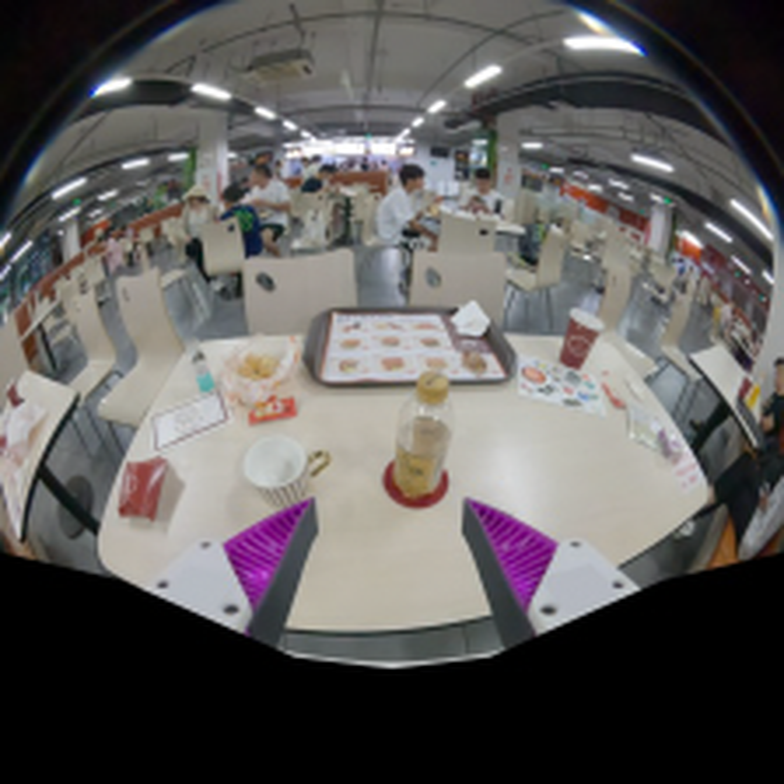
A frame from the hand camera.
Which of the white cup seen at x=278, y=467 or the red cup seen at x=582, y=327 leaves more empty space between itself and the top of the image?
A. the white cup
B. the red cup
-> A
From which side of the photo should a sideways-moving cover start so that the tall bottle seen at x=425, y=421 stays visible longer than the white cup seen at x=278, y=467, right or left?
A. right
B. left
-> B
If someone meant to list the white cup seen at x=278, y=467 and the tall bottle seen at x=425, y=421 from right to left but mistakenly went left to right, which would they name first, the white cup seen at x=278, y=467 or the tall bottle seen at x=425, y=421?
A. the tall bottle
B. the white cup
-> B
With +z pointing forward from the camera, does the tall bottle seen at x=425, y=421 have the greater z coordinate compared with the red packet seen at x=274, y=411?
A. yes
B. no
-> B
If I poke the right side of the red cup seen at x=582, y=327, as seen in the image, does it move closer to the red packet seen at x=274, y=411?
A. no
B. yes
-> B
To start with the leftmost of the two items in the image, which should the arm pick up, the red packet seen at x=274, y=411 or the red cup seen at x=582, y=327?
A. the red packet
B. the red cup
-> A
